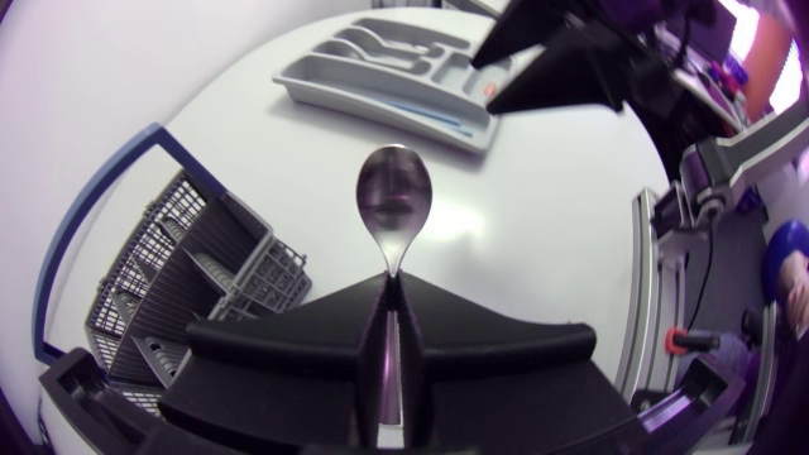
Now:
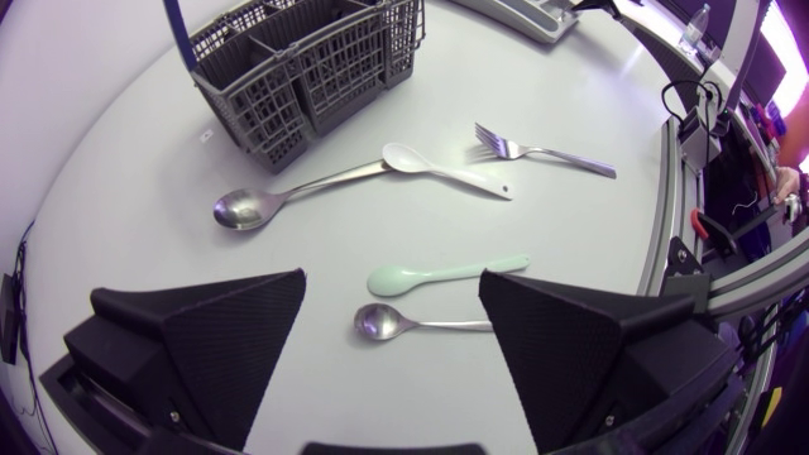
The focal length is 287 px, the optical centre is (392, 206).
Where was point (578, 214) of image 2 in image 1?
hidden
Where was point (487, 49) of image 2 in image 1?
hidden
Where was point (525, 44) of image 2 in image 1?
[449, 164]
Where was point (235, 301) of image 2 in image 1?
on the gripper
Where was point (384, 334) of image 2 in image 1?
out of view
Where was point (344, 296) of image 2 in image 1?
out of view
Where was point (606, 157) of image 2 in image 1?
[561, 313]
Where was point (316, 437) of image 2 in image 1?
out of view
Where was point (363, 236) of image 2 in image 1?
out of view
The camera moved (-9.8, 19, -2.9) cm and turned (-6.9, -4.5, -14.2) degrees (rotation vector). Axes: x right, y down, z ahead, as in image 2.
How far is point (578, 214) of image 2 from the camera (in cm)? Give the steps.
In image 1: hidden, so can't triangulate
Depth ≈ 25.1 cm
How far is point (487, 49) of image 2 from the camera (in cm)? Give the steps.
In image 1: hidden, so can't triangulate
Depth ≈ 36.2 cm
